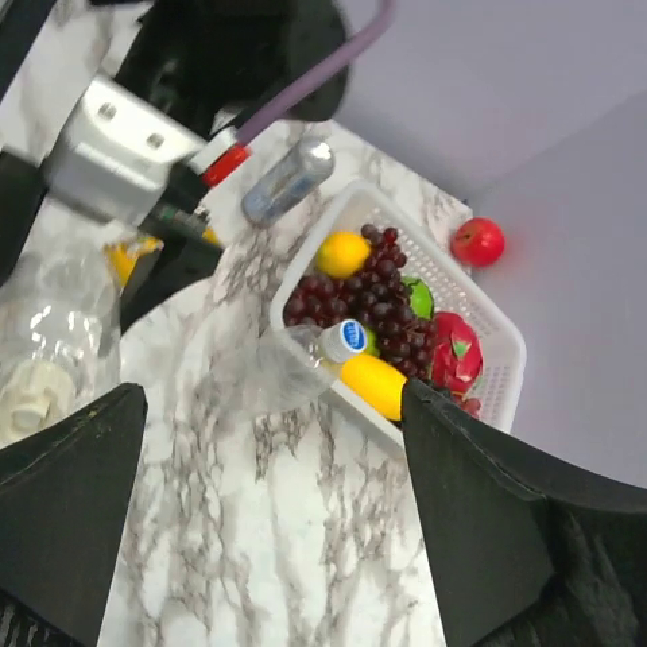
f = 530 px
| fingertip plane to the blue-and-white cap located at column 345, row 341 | 19 centimeters |
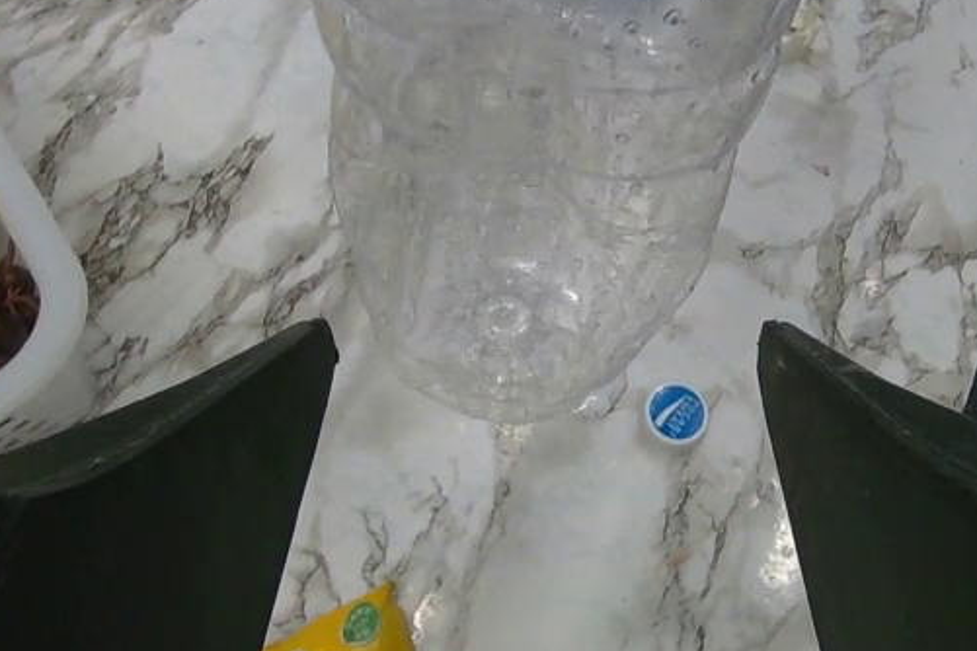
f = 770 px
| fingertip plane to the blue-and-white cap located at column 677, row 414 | 8 centimeters |
